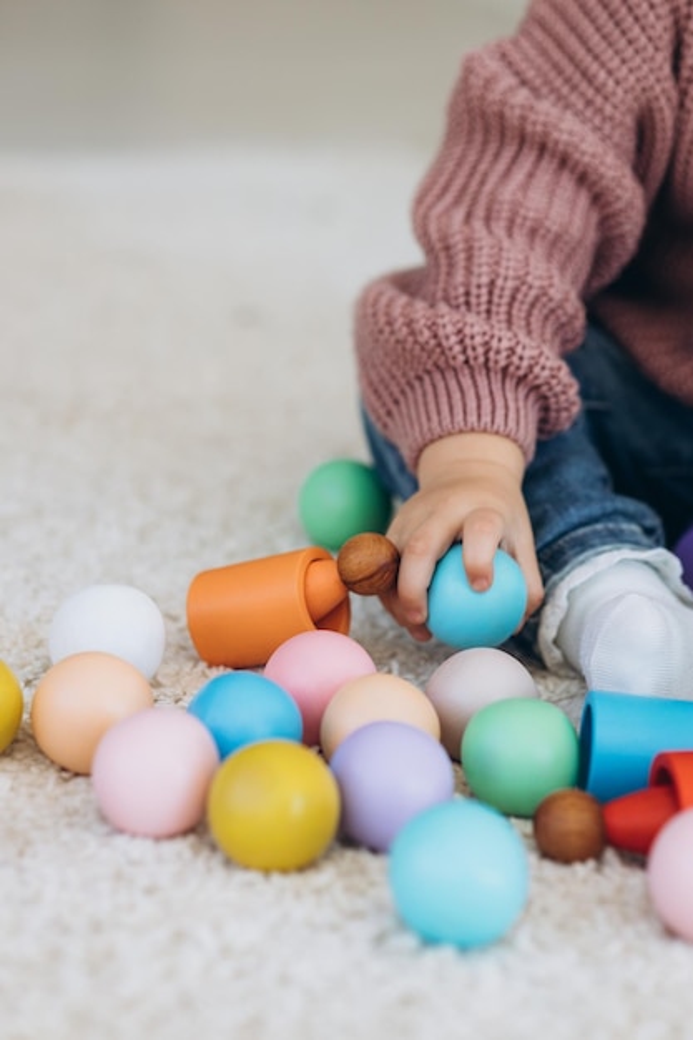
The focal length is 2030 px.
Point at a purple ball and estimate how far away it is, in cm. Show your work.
Location: (389, 780)
Endpoints: (344, 836), (426, 733)
Size in the image = sqrt((426 - 344)^2 + (836 - 733)^2) = 132 px
Actual size: about 4.5 cm
Depth = focal length * actual size / size in the image = 2030 * 4.5 / 132 = 69.2 cm
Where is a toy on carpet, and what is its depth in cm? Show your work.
Location: (265, 605)
Endpoints: (190, 630), (341, 582)
Size in the image = sqrt((341 - 190)^2 + (630 - 582)^2) = 158 px
Actual size: about 6.7 cm
Depth = focal length * actual size / size in the image = 2030 * 6.7 / 158 = 86.1 cm
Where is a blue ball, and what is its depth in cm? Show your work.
Location: (459, 874)
Endpoints: (447, 803), (472, 947)
Size in the image = sqrt((472 - 447)^2 + (947 - 803)^2) = 146 px
Actual size: about 4.6 cm
Depth = focal length * actual size / size in the image = 2030 * 4.6 / 146 = 64.0 cm
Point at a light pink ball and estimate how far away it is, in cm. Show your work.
Location: (155, 773)
Endpoints: (125, 831), (186, 711)
Size in the image = sqrt((186 - 125)^2 + (831 - 711)^2) = 135 px
Actual size: about 4.6 cm
Depth = focal length * actual size / size in the image = 2030 * 4.6 / 135 = 69.2 cm
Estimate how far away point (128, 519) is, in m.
1.082
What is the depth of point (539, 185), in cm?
98.0
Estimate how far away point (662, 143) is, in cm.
99.7
